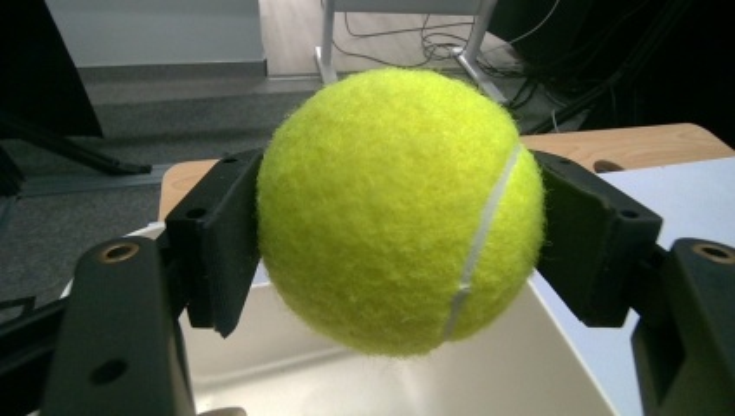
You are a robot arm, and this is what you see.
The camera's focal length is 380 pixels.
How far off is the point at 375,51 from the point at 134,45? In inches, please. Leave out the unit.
43.7
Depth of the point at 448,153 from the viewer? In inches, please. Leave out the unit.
2.9
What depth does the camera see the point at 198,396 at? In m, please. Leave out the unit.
0.242
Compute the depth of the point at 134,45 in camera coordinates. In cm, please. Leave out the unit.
139.3
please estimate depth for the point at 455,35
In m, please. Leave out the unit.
2.233
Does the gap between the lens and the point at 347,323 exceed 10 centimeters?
No
